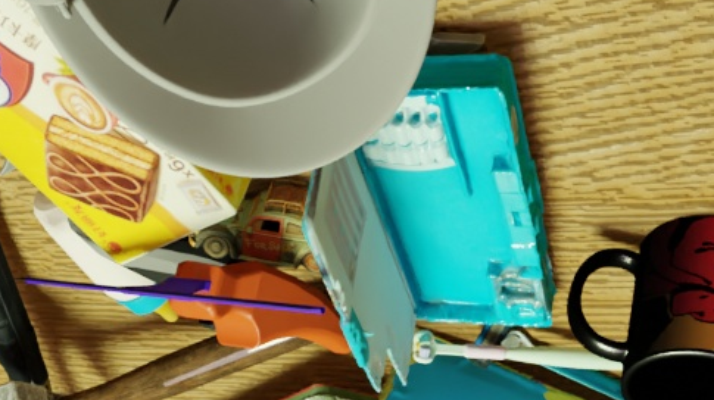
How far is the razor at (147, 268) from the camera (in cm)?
89.7
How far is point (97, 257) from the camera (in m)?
0.914
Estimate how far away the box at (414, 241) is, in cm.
76.9
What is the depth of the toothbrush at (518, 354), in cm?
88.5
